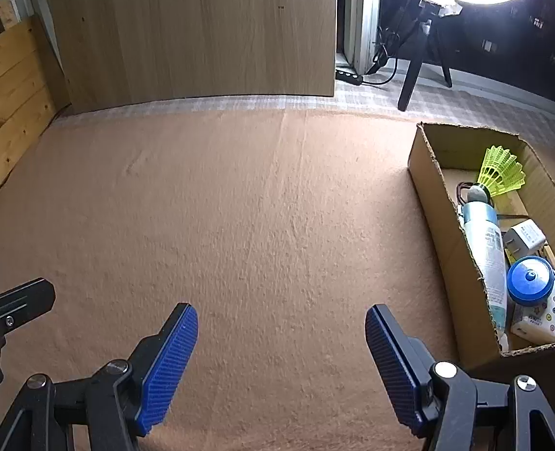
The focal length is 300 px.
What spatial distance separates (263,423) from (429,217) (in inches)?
9.73

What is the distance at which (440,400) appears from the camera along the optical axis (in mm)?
61

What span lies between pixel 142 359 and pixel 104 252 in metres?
0.268

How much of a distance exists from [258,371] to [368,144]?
0.989 ft

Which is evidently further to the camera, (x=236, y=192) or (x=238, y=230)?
(x=236, y=192)

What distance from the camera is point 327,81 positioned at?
1.444 feet

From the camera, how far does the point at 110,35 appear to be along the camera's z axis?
0.406 m

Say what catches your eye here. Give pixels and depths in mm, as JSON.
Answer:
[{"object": "blue lid", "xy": [529, 280], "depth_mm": 192}, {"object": "white plug", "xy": [525, 237], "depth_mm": 233}, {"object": "white bottle", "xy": [488, 252], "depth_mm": 223}, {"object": "cardboard box", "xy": [439, 242], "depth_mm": 258}, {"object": "yellow shuttlecock", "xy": [501, 172], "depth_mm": 267}]

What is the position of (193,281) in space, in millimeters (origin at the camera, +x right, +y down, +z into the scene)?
(-79, 52, 269)

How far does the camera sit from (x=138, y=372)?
0.070 m

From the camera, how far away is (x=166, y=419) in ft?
0.629

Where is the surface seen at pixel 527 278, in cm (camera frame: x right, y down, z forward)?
(22.2, 4.6, 19.5)

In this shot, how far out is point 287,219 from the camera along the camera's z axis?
1.003ft

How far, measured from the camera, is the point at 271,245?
288 mm

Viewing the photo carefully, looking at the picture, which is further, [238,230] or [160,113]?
[160,113]

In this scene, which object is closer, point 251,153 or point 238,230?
point 238,230

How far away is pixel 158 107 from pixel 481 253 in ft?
1.744

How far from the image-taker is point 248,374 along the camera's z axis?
215 mm
